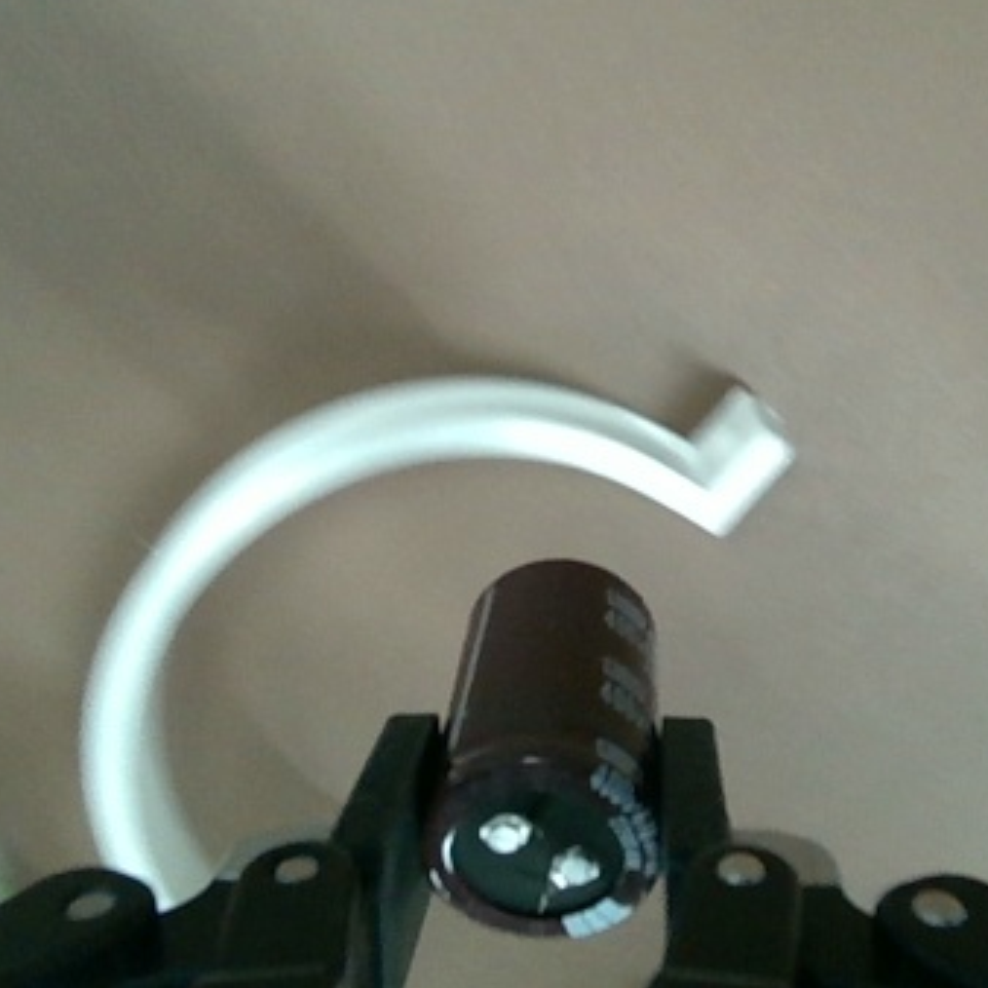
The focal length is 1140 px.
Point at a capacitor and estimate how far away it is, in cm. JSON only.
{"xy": [545, 738], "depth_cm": 13.2}
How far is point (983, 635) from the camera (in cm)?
28.2
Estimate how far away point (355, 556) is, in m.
0.252
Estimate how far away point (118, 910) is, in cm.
10.9
